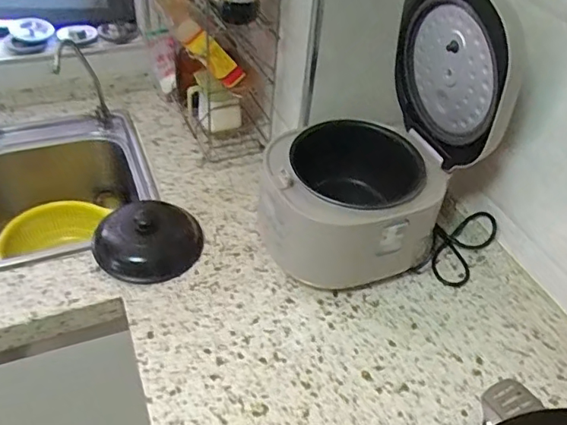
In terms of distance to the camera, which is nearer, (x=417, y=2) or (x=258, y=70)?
(x=417, y=2)

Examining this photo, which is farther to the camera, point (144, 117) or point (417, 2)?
point (144, 117)

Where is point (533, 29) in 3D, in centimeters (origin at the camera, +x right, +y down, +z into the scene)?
(32.0, -23.4, 66.5)

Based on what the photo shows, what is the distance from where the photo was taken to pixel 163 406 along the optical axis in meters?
0.651

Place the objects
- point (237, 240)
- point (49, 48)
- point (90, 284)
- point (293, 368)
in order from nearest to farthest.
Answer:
point (293, 368) < point (90, 284) < point (237, 240) < point (49, 48)

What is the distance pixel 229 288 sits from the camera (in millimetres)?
797

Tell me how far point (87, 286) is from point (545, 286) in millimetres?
682

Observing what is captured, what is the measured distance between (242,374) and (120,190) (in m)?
0.557

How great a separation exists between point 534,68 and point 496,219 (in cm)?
25.8

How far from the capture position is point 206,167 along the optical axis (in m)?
1.002

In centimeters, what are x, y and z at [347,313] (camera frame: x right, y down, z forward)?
(9.7, 15.2, 78.3)

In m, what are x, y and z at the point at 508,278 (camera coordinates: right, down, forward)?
(0.360, 0.105, 0.830)

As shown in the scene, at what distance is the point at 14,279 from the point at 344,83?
61.1cm

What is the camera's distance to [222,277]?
81.1cm

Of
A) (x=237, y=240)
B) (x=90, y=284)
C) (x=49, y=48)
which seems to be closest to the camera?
(x=90, y=284)

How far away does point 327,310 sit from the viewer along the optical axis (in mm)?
785

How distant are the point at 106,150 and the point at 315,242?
0.511 metres

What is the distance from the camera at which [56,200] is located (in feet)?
3.584

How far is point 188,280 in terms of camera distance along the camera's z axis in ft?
2.633

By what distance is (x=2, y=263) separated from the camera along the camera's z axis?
78.8 cm

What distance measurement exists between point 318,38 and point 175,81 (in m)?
0.398

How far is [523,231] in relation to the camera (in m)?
0.798

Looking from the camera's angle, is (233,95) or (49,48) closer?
(233,95)
